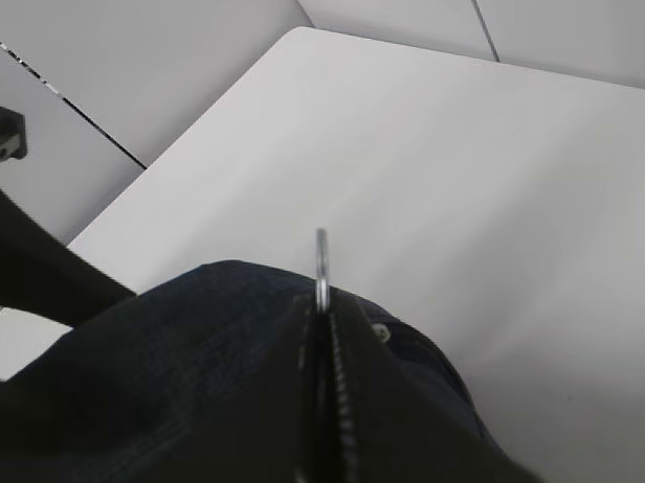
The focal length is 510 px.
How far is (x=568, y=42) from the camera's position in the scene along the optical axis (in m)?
0.357

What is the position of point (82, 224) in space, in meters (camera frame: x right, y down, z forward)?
(-0.349, -0.025, 0.755)

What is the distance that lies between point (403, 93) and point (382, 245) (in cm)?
18.1

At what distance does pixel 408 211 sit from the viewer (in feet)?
1.293

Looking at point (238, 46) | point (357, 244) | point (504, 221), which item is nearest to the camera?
point (504, 221)

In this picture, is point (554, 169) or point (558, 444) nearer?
point (558, 444)

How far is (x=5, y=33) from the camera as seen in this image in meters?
0.598

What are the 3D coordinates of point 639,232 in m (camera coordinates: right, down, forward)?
(0.175, -0.005, 0.283)

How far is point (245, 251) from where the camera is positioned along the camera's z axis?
48.6 centimetres

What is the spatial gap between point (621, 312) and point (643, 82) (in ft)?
0.551

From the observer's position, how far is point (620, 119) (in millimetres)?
334

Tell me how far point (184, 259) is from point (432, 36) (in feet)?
1.101

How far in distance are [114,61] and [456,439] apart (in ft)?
2.344

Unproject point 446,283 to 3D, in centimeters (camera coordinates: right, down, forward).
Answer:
(8.1, 2.8, 33.5)

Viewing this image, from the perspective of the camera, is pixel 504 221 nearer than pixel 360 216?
Yes

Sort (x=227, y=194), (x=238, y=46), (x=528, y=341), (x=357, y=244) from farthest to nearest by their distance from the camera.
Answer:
1. (x=238, y=46)
2. (x=227, y=194)
3. (x=357, y=244)
4. (x=528, y=341)

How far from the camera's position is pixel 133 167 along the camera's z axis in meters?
0.748

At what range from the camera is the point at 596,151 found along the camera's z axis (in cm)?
33.0

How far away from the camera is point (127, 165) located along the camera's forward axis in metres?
0.744

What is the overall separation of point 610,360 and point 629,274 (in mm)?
50

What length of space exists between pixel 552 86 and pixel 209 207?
364mm

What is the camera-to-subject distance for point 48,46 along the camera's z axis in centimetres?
62.4

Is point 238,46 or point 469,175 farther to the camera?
point 238,46
